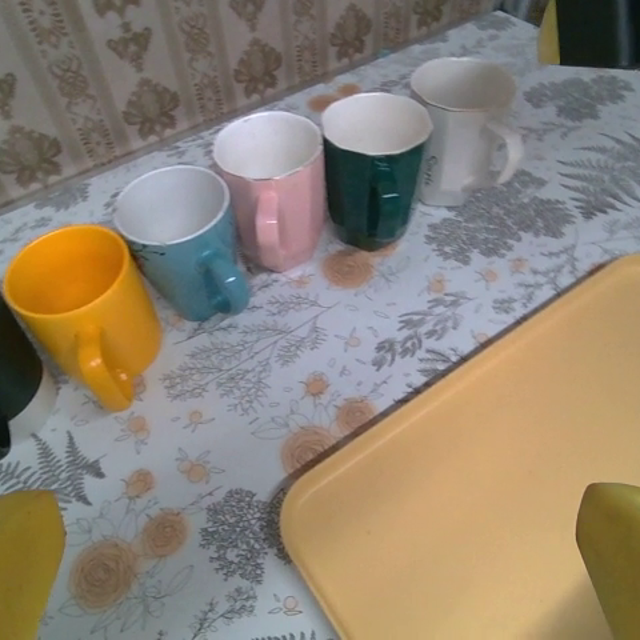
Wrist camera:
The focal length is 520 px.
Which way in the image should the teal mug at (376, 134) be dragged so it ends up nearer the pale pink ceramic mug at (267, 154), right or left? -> left
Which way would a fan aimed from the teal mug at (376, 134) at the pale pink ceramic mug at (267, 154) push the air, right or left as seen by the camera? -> left
